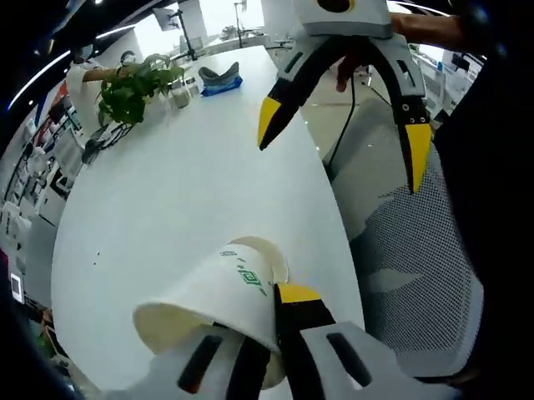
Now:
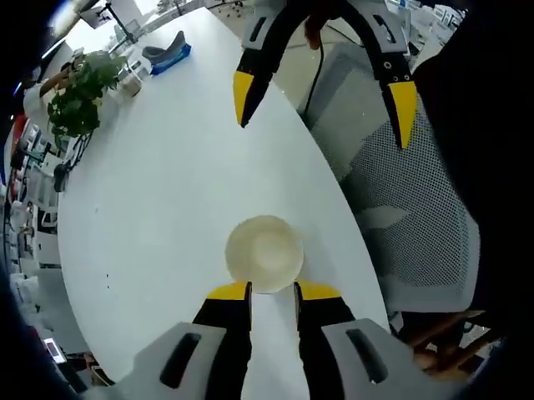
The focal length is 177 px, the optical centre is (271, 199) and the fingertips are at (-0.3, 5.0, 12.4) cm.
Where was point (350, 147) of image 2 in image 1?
[367, 203]
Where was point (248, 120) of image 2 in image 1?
[267, 144]
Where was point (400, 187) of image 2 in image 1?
[409, 251]
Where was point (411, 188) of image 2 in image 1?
[420, 253]
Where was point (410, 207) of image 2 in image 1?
[415, 272]
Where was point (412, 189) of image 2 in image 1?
[421, 255]
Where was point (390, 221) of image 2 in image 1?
[393, 285]
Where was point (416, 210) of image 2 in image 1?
[422, 276]
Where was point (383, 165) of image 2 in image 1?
[396, 227]
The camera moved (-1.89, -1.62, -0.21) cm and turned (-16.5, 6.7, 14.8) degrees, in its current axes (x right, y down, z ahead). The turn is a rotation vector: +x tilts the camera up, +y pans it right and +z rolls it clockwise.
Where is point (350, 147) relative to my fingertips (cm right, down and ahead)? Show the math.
Same point in image 1: (367, 203)
Lens distortion: too large to triangulate
Estimated depth ~ 28.3 cm
Right of the camera ~ 14.0 cm
Down from the camera ~ -9.3 cm
Offset = (right, down, depth) - fingertips = (14.0, -9.3, 28.3) - (-0.3, 5.0, 12.4) = (14.3, -14.3, 15.9) cm
Between the fingers? no
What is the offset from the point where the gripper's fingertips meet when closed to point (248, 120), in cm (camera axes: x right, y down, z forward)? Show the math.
Same point in image 1: (267, 144)
Lens distortion: too large to triangulate
Estimated depth ~ 14.9 cm
Right of the camera ~ -2.1 cm
Down from the camera ~ -7.2 cm
Offset = (right, down, depth) - fingertips = (-2.1, -7.2, 14.9) - (-0.3, 5.0, 12.4) = (-1.8, -12.2, 2.5) cm
Between the fingers? no
